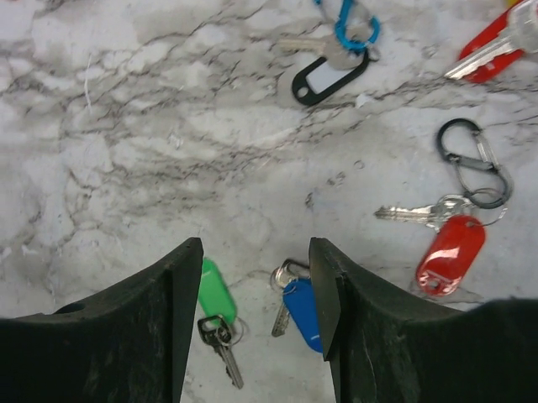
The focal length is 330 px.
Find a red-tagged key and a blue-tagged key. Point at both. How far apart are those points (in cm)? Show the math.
Red-tagged key: at (460, 239), depth: about 17.8 cm
Blue-tagged key: at (299, 301), depth: about 20.2 cm
Offset across the image: about 9.4 cm
Depth offset = 20.2 - 17.8 = 2.4 cm
Distance = sqrt(offset across the image^2 + depth offset^2) = sqrt(9.4^2 + 2.4^2) = 9.7 cm
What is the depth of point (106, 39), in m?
0.232
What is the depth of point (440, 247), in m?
0.182
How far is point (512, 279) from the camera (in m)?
0.176
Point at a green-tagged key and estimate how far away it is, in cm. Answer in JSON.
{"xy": [215, 300], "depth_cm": 21.9}
